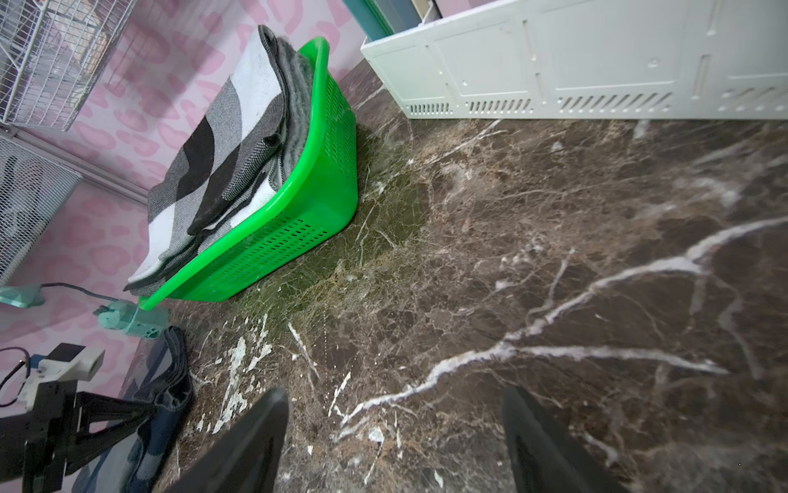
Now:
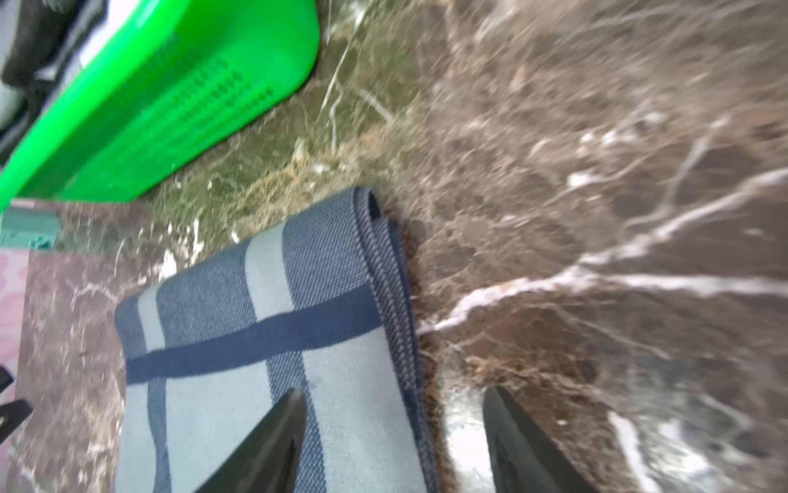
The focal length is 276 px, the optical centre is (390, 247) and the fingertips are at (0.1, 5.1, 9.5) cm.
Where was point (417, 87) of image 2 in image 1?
[411, 229]
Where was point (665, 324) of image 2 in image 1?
[557, 381]
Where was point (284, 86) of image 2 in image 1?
[334, 229]
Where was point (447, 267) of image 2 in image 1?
[425, 344]
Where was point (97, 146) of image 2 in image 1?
[221, 265]
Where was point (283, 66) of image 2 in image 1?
[335, 218]
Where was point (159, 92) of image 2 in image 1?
[264, 236]
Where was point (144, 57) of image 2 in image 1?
[264, 223]
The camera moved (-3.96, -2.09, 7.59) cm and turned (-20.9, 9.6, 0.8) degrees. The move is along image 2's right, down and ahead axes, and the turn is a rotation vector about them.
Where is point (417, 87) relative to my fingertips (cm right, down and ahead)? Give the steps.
Same point in image 1: (411, 229)
Lens distortion: small
Without the rotation = (411, 229) rotated by (20.9, -9.6, -0.8) degrees = (363, 120)
Parallax in x = 363 - 417 = -54 px
Pixels from centre = 363 - 390 = -27 px
Depth = (focal length × move right - pixels from centre × move ahead) / parallax = (276 × (-3.96) - (-27) × 7.59) / (-54) = (-1092.96 - (-204.93)) / (-54) = -888.03 / (-54) = 16.4 cm
Right of the camera ≈ 1.6 cm
Down from the camera ≈ -8.8 cm
Offset = (right, down, depth) - fingertips = (1.6, -8.8, 16.4) - (0.1, 5.1, 9.5) = (1.5, -13.9, 6.9) cm
Between the fingers? no
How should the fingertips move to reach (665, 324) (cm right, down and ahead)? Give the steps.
Same point in image 1: (557, 381)
Lens distortion: small
Without the rotation = (557, 381) rotated by (20.9, -9.6, -0.8) degrees = (488, 264)
Parallax in x = 488 - 665 = -177 px
Pixels from centre = 488 - 390 = 98 px
Depth = (focal length × move right - pixels from centre × move ahead) / parallax = (276 × (-3.96) - 98 × 7.59) / (-177) = (-1092.96 - 743.82) / (-177) = -1836.78 / (-177) = 10.4 cm
Right of the camera ≈ 10.4 cm
Down from the camera ≈ 2.7 cm
Offset = (right, down, depth) - fingertips = (10.4, 2.7, 10.4) - (0.1, 5.1, 9.5) = (10.3, -2.4, 0.9) cm
Between the fingers? no
